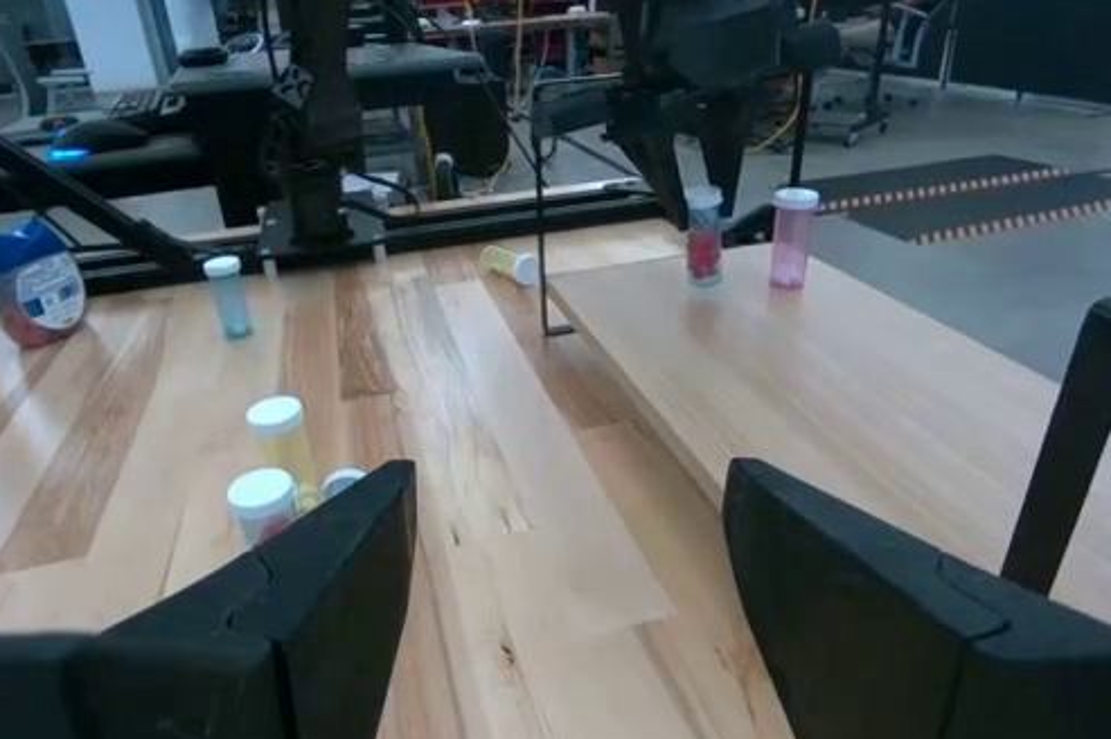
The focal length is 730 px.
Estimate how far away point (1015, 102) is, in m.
5.181
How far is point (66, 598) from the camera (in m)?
0.335
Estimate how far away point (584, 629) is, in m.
0.298
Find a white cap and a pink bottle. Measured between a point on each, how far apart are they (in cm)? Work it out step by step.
White cap: pixel (276, 415), depth ≈ 34.9 cm
Pink bottle: pixel (796, 201), depth ≈ 45.9 cm
Gap in the image plane ≈ 32.2 cm
Depth gap = 45.9 − 34.9 = 11.0 cm
Straight-line distance = √(gap in the image plane² + depth gap²) = √(32.2² + 11.0²) = 34.0 cm
